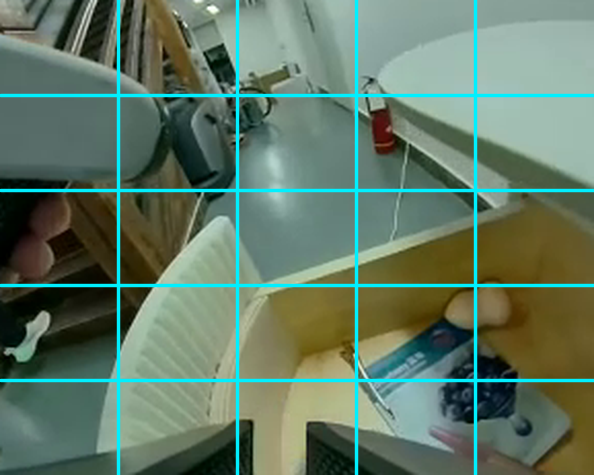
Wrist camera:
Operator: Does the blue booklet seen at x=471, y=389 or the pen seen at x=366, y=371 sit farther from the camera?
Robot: The pen.
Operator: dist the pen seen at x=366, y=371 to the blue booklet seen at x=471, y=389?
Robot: 0.096 m.
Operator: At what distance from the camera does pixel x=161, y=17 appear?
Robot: 2.158 m.
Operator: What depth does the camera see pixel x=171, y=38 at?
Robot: 2.270 m.
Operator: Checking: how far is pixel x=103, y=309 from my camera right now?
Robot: 1.328 m.
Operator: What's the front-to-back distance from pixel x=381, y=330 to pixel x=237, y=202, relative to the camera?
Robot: 1.803 m.
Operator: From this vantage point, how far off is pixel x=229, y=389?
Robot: 0.203 m.
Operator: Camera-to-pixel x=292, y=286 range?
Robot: 0.268 m.
